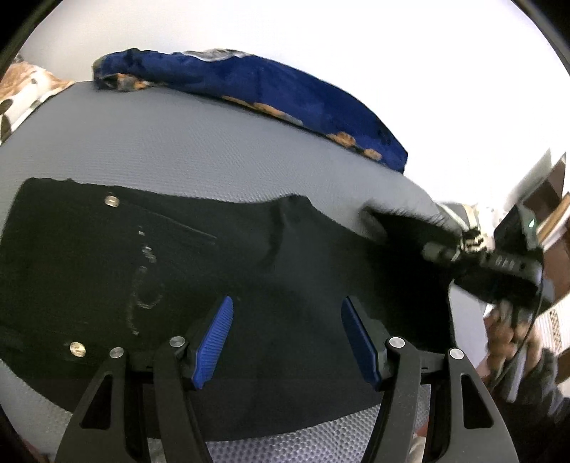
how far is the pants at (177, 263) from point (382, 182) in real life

47.7 cm.

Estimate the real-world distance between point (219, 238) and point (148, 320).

9.5 cm.

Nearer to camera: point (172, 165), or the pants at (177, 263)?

The pants at (177, 263).

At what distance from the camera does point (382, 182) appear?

48.0 cm.

